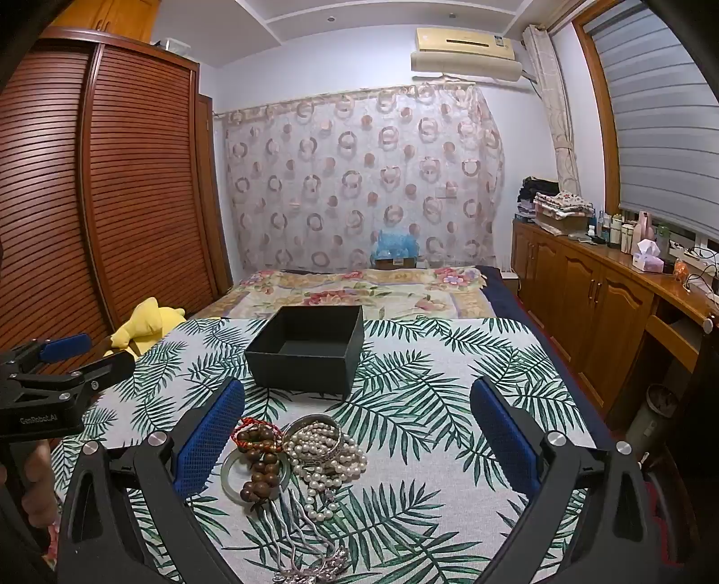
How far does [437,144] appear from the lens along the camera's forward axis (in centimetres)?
181.9

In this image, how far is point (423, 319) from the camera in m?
0.46

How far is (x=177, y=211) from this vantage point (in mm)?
1100

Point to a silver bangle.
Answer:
(315,422)

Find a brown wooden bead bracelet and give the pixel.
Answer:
(261, 467)

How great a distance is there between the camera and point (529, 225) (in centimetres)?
170.6

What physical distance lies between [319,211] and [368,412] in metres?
2.08

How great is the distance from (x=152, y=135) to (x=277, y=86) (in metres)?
1.47

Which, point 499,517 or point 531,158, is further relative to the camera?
point 531,158

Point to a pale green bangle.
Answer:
(229, 472)

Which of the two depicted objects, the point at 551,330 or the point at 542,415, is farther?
the point at 551,330

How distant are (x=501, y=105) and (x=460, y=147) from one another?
1.863ft

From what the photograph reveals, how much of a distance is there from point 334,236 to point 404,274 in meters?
0.93

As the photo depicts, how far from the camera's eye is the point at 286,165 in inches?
79.87

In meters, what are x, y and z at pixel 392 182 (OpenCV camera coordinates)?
(0.267, -0.942, 2.012)

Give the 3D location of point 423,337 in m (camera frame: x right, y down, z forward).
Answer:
(0.099, 0.052, 0.414)

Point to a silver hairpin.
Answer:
[310, 562]

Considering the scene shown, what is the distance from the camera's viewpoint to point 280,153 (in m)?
1.99

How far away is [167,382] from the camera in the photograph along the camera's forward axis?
34.3 cm

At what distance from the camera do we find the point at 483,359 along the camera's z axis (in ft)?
1.14

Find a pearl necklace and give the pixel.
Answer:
(328, 454)

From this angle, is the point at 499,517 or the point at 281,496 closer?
the point at 499,517
